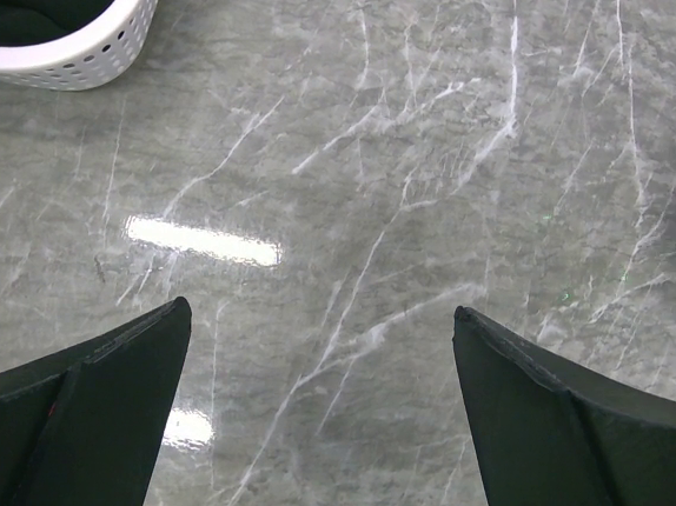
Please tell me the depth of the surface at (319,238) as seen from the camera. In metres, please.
Roughly 0.332 m
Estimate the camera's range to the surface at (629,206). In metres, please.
Roughly 0.377 m
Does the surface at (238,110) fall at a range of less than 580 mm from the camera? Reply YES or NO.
YES
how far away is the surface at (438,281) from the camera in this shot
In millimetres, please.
Roughly 343 mm
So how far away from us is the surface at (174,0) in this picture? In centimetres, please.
Roughly 33.3 cm
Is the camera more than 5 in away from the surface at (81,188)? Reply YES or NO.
YES
